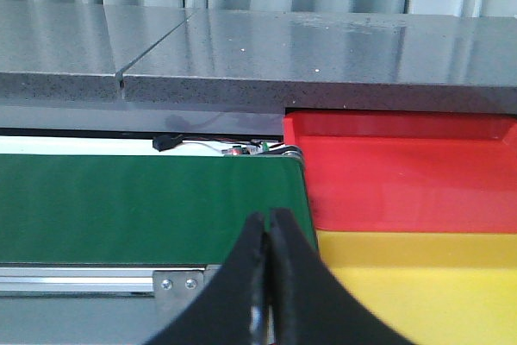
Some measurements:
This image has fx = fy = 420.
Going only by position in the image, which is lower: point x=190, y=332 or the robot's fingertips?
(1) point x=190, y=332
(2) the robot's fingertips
(1)
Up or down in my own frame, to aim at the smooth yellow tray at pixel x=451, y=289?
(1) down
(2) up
(1)
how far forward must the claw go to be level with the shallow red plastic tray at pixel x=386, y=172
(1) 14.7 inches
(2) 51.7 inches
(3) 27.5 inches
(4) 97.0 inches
(1)
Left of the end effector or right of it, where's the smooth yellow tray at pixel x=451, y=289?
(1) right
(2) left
(1)
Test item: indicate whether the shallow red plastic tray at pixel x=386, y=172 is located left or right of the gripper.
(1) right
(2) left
(1)
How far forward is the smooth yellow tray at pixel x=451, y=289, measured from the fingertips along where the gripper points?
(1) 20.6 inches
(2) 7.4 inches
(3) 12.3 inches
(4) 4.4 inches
(2)
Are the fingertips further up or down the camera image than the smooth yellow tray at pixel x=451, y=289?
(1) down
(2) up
(2)
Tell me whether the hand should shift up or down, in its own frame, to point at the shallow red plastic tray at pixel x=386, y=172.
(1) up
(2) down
(2)
